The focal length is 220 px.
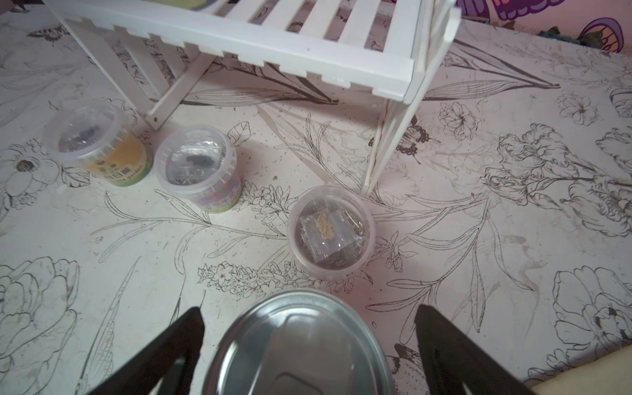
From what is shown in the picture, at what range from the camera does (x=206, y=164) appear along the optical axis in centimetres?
20.3

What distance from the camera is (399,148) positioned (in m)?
0.285

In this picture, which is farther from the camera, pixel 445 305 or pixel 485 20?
pixel 485 20

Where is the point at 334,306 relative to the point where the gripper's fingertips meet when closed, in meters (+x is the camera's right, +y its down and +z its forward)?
(0.010, -0.004, 0.004)

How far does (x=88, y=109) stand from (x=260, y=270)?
23.7 cm

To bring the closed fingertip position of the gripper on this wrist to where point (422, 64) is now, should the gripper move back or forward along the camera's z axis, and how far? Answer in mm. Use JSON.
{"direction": "forward", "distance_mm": 34}

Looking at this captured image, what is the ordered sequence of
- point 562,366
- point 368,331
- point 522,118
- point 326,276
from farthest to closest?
point 522,118
point 562,366
point 326,276
point 368,331

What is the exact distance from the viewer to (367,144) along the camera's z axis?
11.34 inches

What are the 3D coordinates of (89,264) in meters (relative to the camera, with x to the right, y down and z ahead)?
(-0.223, 0.066, 0.223)

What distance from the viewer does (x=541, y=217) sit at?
0.245 metres

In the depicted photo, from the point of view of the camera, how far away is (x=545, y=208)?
249 mm

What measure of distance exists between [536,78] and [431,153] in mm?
235

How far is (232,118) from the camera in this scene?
30.6 cm

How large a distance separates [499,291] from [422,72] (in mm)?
211

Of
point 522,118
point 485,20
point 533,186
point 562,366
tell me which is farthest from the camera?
point 485,20

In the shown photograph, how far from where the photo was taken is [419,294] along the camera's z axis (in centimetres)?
21.1

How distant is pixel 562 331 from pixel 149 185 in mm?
439

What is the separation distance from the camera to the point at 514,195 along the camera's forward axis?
0.843ft

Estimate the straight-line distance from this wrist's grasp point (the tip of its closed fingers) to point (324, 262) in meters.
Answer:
0.070

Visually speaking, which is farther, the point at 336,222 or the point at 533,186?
the point at 533,186

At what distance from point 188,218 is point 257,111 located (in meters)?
0.161

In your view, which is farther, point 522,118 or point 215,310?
point 522,118

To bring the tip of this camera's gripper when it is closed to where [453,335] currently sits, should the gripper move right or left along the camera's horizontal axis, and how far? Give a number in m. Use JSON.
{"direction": "right", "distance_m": 0.047}

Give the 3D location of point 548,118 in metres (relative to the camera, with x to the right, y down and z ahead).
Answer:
(0.331, -0.098, 0.307)

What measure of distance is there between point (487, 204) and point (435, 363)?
0.765 ft

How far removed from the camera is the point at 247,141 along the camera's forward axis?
29.0 cm

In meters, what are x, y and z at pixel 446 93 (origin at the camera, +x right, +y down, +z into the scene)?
(0.201, -0.139, 0.328)
